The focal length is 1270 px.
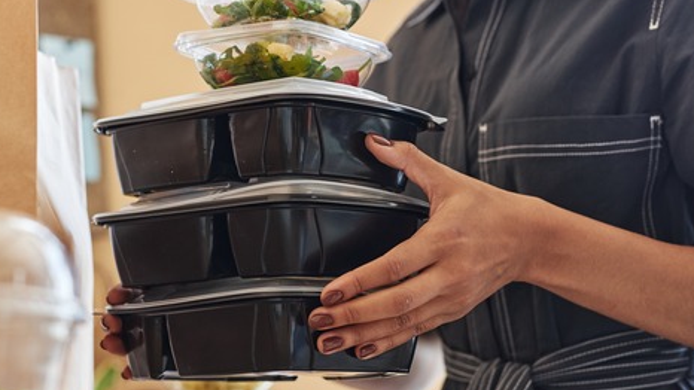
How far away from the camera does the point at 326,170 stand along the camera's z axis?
96 centimetres

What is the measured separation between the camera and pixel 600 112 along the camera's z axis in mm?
1177

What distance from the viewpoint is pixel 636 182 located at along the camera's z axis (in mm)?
1171

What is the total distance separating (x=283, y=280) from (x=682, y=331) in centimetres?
37

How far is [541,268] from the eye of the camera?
1.03 meters

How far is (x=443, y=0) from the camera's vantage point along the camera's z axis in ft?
4.77

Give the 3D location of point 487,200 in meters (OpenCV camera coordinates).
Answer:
(0.11, 0.00, 0.97)

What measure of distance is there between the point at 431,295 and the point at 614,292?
0.70ft

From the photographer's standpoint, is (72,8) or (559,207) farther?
(72,8)

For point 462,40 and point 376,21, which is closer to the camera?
point 462,40

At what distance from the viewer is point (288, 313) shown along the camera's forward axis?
92cm

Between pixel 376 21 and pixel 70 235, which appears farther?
pixel 376 21

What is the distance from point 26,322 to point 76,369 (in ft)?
2.12

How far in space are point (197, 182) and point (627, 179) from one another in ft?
1.36

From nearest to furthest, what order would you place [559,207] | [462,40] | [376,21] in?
[559,207] < [462,40] < [376,21]

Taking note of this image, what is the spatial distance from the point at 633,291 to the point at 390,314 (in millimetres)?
269

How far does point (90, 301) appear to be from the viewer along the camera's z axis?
111 centimetres

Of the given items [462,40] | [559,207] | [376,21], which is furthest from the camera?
[376,21]

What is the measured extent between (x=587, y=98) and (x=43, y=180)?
19.7 inches

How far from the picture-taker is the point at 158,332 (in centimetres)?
102

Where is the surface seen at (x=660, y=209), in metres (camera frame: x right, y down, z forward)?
(0.29, 0.01, 1.19)

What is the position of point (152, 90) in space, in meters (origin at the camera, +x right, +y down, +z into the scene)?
(-0.47, -0.25, 3.03)

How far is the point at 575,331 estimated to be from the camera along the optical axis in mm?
1191
